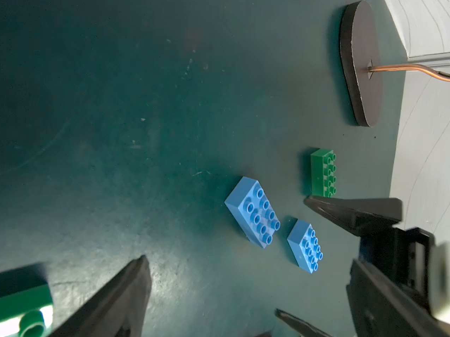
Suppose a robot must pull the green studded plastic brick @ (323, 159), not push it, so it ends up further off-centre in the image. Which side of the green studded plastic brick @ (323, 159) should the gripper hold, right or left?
right

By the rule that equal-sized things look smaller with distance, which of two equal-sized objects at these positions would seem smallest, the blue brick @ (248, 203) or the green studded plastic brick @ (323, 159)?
the green studded plastic brick

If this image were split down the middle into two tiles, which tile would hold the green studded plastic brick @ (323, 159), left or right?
right

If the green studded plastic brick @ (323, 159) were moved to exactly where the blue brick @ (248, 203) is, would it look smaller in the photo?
no

